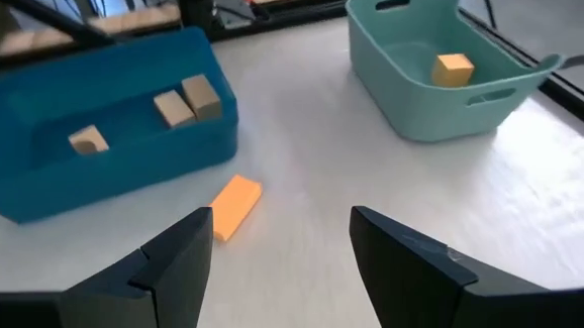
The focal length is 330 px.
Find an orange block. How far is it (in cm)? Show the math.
Position in the image: (232, 205)
Edges: (218, 196), (245, 215)
Span in the image = sqrt((245 - 218)**2 + (215 - 196)**2) = 33 px
Actual span ~ 3.0 cm
Depth = focal length * actual span / span in the image = 330 * 3.0 / 33 = 30.0 cm
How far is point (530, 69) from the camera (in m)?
0.31
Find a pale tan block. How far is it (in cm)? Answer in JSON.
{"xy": [89, 143], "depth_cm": 34.3}
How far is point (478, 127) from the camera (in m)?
0.32
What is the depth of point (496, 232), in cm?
26.8
